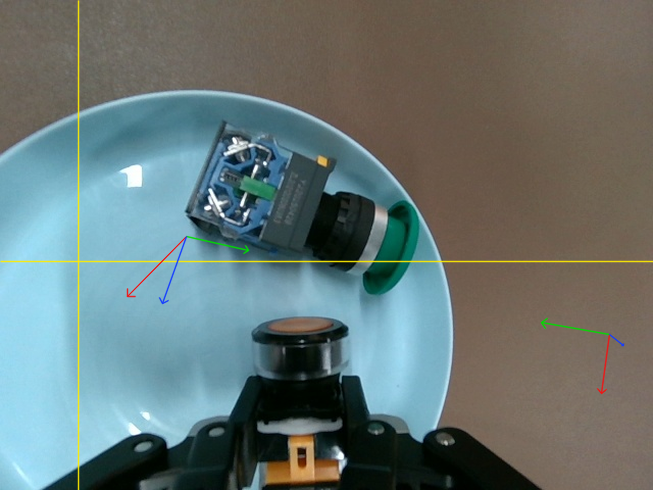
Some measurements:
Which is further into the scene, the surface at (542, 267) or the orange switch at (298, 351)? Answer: surface at (542, 267)
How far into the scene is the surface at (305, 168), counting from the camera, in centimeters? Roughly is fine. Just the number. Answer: 14
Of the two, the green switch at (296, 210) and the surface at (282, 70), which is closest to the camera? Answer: green switch at (296, 210)
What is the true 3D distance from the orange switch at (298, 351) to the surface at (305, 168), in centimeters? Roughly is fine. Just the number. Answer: 6
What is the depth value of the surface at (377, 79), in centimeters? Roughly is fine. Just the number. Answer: 17
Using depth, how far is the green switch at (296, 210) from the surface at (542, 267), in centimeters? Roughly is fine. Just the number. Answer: 14
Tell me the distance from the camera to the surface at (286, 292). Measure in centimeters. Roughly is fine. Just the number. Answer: 16
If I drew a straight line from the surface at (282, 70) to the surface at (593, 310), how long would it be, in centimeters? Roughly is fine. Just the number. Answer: 21
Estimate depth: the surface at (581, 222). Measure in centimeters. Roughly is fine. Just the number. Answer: 21
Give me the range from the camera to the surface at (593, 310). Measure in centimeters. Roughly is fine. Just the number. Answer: 22
